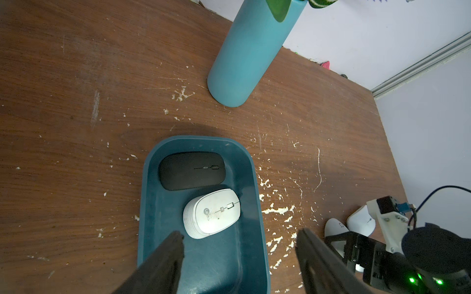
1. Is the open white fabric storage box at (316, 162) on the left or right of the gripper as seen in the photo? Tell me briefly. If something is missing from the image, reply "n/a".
n/a
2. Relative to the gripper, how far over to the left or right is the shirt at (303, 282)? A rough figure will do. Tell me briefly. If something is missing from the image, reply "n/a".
n/a
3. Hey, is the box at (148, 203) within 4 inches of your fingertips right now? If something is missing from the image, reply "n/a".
nope
